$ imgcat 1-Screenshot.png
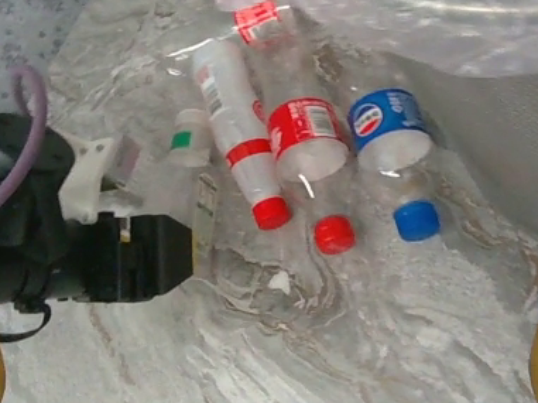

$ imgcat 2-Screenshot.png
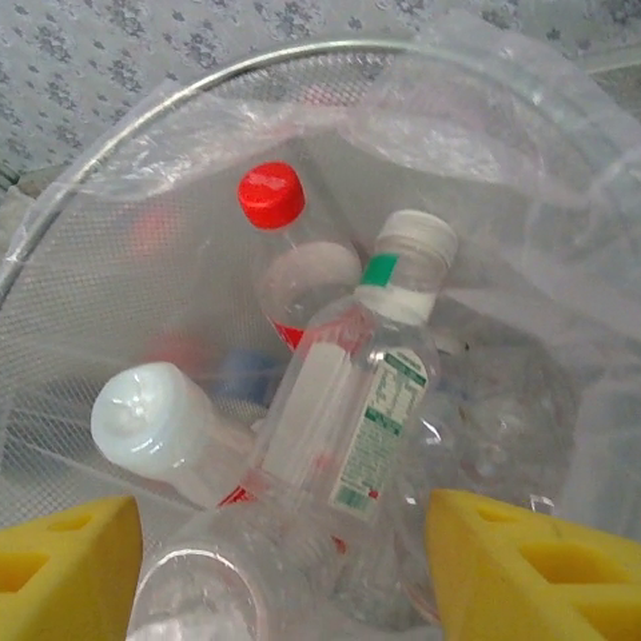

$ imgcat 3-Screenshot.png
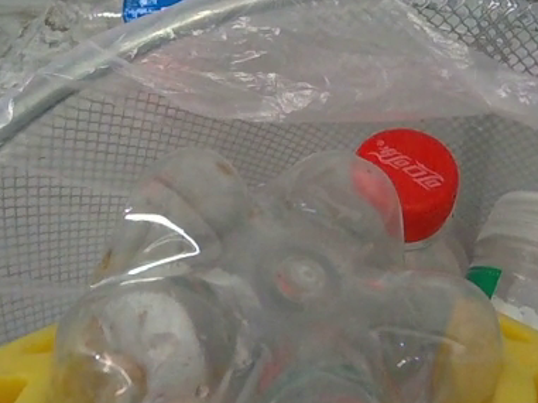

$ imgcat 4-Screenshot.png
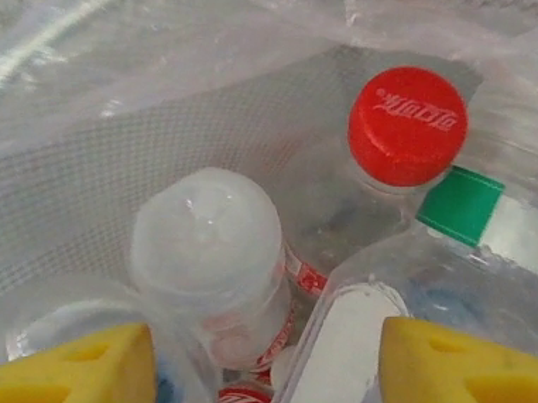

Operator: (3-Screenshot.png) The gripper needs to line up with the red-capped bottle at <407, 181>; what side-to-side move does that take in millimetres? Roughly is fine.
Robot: right: 36
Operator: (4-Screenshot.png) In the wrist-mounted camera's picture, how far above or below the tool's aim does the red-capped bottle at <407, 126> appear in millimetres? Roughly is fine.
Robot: up: 14
